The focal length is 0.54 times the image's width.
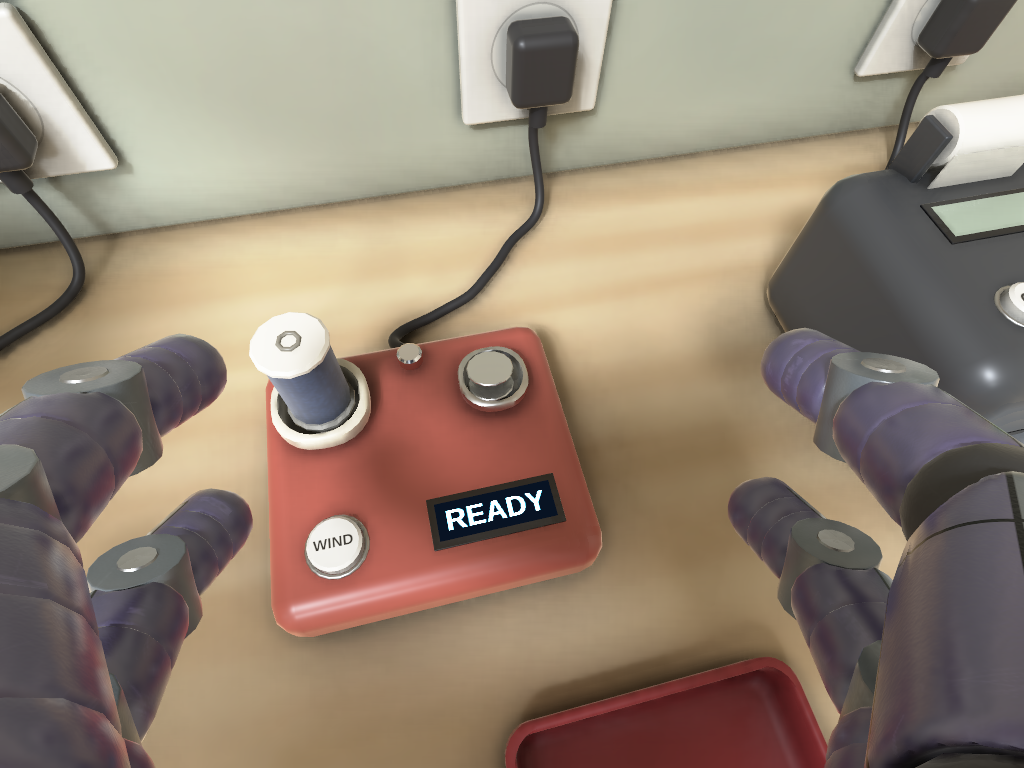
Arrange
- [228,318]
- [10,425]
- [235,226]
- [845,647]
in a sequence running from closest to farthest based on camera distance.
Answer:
1. [10,425]
2. [845,647]
3. [228,318]
4. [235,226]

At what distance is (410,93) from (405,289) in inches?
4.41

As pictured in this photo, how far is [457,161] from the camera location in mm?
375

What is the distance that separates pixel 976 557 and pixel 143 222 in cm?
42.9

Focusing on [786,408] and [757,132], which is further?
[757,132]

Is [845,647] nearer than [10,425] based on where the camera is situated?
No

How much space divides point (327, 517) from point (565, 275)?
20.6 cm

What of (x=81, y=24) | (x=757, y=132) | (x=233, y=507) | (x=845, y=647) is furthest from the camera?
(x=757, y=132)

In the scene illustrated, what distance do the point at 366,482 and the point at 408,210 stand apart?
0.21 meters

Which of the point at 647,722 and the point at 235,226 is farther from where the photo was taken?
the point at 235,226

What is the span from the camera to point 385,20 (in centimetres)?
29.1

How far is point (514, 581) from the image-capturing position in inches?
9.28

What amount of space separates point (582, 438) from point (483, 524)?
0.09 metres

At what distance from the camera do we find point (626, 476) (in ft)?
0.96

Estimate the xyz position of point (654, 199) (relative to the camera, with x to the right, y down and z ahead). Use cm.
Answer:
(9.9, -12.9, 39.4)

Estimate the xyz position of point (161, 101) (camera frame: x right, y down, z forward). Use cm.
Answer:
(-18.5, -14.9, 29.9)

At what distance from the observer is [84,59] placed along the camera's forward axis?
0.28 m

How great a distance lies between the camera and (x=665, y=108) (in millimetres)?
378

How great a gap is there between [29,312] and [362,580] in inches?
10.83

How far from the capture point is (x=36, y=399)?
0.10 meters

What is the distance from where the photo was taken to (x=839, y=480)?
0.964ft

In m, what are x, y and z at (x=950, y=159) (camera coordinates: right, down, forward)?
(0.191, -0.098, 0.247)

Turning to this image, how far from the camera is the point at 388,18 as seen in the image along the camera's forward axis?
291 millimetres
